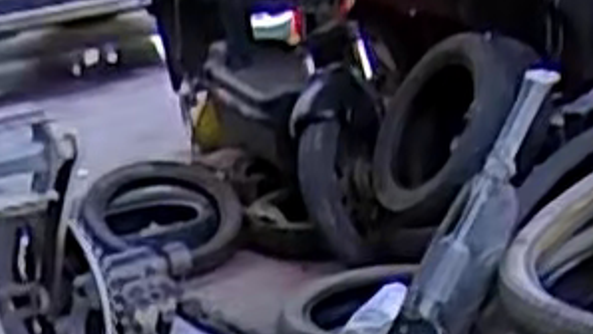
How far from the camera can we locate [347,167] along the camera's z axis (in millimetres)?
2621

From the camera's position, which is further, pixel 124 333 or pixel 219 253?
pixel 219 253

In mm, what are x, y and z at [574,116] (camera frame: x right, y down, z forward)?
(482, -89, 2179)

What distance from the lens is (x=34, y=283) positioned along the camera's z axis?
1117 millimetres

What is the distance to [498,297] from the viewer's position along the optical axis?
1.650 metres

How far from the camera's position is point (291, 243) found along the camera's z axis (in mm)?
2745

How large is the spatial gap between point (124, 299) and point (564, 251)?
88.7 cm

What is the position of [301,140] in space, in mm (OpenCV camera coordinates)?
(11, -56, 2666)

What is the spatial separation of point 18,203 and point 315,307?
134.9cm

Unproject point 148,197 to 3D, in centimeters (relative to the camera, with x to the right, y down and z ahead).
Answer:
(-34.0, 7.2, 295.6)

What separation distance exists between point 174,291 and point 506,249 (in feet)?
2.204

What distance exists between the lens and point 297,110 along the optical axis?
273.5 centimetres

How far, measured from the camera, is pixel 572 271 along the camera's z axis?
179.0 cm

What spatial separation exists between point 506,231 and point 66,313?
2.514 feet

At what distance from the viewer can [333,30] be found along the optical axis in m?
2.919

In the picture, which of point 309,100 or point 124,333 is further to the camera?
point 309,100

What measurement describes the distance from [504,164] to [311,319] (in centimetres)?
125.9

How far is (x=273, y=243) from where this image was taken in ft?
9.234

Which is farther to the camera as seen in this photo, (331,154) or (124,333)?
(331,154)

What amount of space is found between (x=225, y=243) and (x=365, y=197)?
45.8 cm

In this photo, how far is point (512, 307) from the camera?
1606 mm
